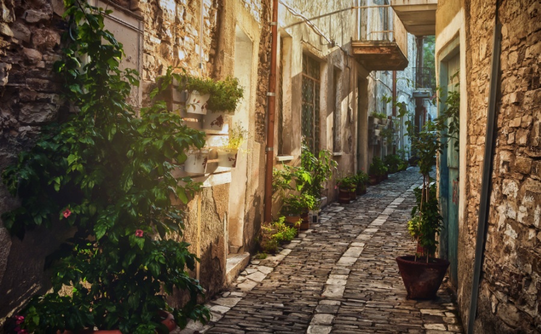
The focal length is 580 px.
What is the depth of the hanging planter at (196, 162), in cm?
528.9
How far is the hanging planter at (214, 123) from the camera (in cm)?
552.0
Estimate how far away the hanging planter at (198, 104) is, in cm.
521.5
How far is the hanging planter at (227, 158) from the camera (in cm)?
588.3
